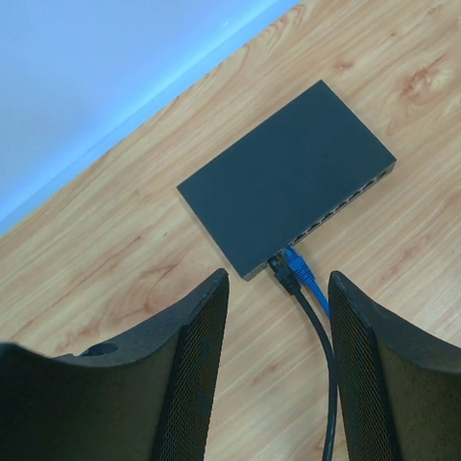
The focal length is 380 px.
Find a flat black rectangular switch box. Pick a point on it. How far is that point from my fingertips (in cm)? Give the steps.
Where the fingertips would meet: pixel (277, 284), depth ≈ 14.9 cm
Flat black rectangular switch box: pixel (288, 187), depth ≈ 30.8 cm
Forward = object depth - fingertip depth = 30.8 - 14.9 = 15.9 cm
Right of the fingertips ≈ 0.8 cm
Down from the fingertips ≈ -5.8 cm
Total distance = sqrt(forward^2 + right^2 + down^2) = sqrt(15.9^2 + 0.8^2 + (-5.8)^2) = 16.9 cm
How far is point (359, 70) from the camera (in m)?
0.354
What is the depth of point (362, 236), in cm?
31.7
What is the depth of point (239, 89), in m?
0.366
